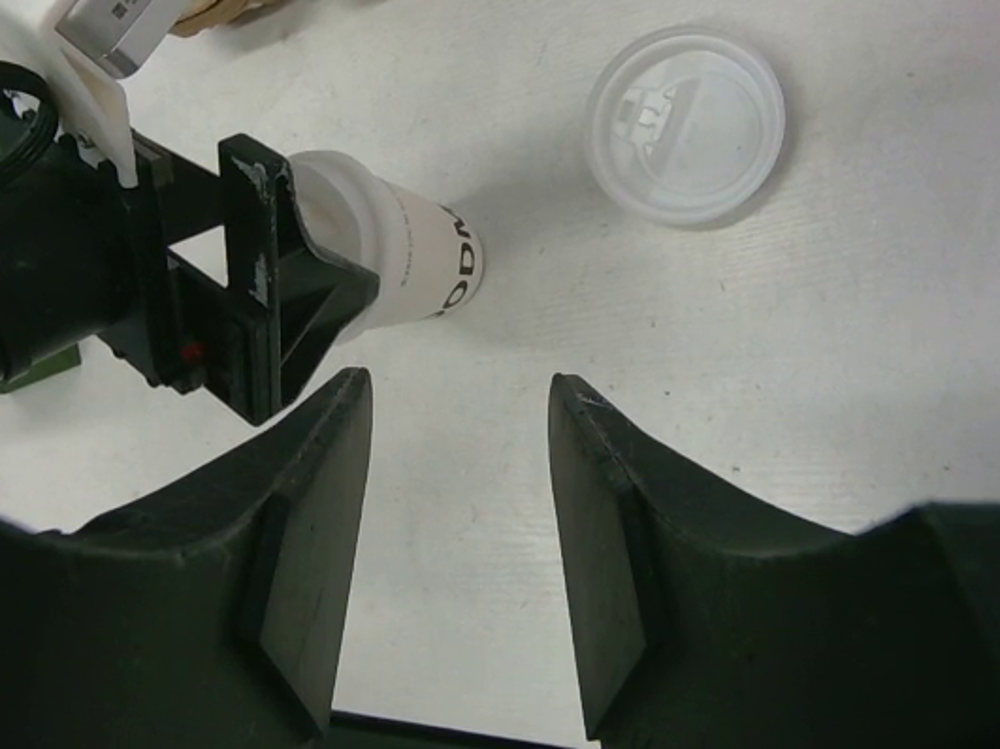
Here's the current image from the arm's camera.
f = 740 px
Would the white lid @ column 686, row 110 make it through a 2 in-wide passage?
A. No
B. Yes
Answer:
A
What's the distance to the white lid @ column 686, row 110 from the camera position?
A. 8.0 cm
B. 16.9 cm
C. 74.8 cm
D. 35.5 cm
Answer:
D
